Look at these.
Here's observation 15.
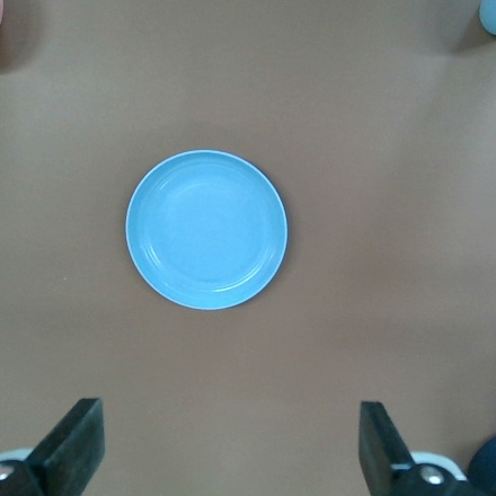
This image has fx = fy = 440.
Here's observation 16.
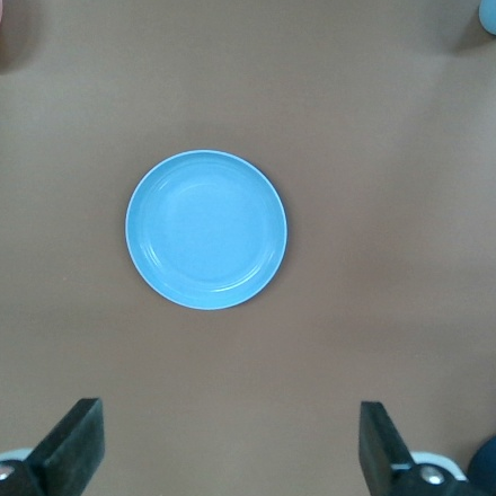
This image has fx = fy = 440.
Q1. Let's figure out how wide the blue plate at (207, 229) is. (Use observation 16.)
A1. Approximately 20.5 centimeters.

